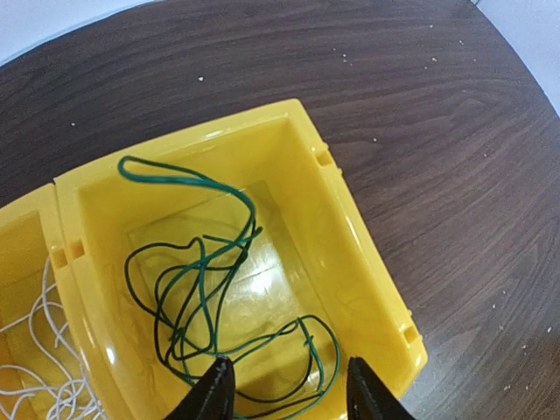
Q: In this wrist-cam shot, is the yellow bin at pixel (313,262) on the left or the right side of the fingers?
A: right
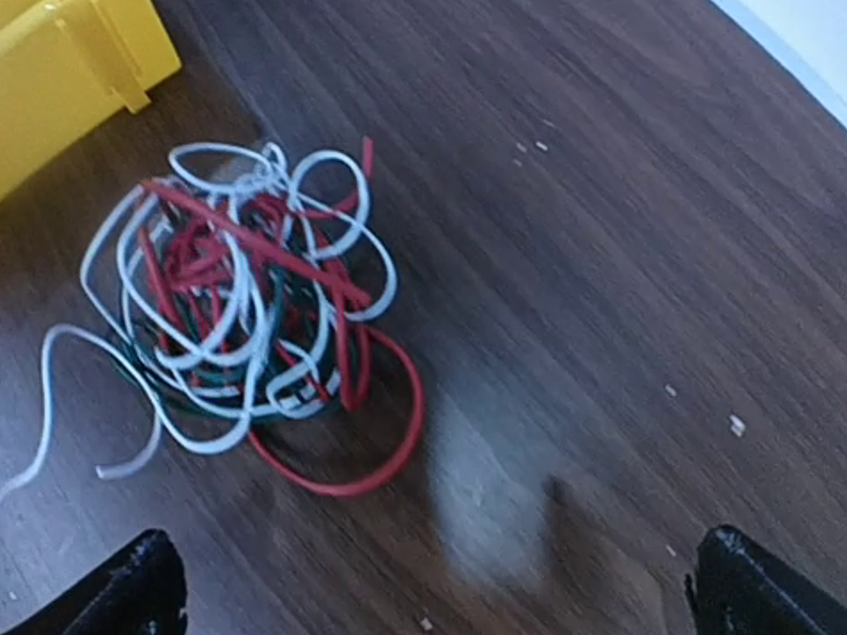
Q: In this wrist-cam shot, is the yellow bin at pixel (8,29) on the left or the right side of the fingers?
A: left
